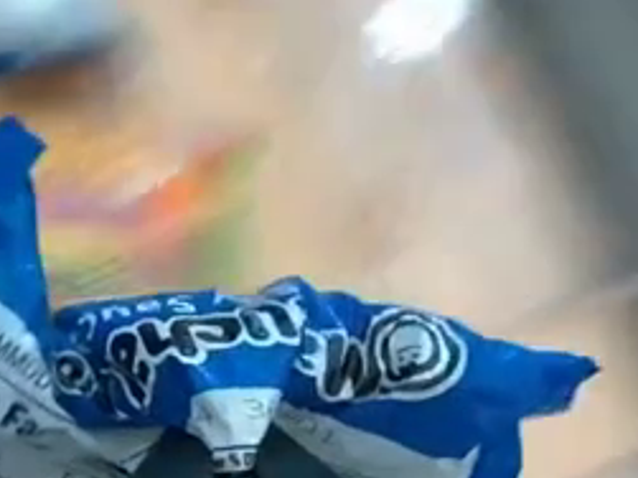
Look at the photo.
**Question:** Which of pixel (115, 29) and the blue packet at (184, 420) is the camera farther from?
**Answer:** pixel (115, 29)

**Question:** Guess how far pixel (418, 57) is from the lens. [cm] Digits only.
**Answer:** 50.1

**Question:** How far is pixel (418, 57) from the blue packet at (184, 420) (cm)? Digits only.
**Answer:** 42.6

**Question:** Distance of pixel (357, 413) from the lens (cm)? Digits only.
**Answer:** 11.6

